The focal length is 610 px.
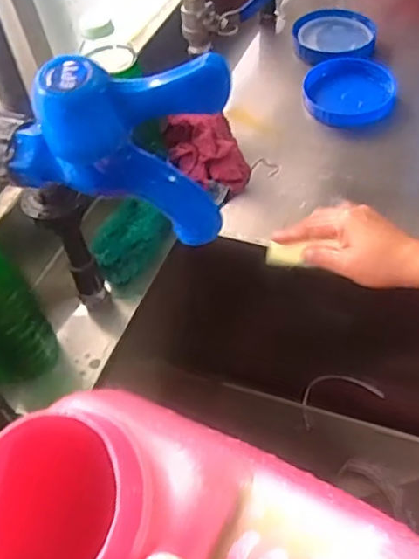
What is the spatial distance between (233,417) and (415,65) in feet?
1.882

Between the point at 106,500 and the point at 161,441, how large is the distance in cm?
4.9

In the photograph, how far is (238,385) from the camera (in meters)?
0.931

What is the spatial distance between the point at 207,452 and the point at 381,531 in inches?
4.82

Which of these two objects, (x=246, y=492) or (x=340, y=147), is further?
(x=340, y=147)

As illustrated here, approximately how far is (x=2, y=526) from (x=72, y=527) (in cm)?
4.2

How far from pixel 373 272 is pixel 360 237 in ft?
0.108

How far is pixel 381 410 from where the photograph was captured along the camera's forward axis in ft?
2.782

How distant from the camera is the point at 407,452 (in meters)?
0.864

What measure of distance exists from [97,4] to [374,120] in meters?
0.610

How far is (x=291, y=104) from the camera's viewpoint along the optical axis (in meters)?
0.810

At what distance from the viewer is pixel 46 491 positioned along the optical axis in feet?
1.393

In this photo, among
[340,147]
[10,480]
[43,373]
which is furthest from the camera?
[340,147]

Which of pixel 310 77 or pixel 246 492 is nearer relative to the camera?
pixel 246 492

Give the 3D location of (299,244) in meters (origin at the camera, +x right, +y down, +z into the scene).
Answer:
(0.089, -0.035, 0.578)

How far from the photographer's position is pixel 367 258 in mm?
530

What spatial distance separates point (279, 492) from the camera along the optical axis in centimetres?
42.0

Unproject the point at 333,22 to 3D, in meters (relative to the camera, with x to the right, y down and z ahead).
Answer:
(0.188, -0.390, 0.865)

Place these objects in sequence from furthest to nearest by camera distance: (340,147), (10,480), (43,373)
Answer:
(340,147)
(43,373)
(10,480)

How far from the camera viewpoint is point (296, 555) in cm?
39.5

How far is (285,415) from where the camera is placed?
35.74 inches

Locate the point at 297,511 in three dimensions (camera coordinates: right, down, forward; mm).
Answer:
(59, 147, 409)

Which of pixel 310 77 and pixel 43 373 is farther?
pixel 310 77
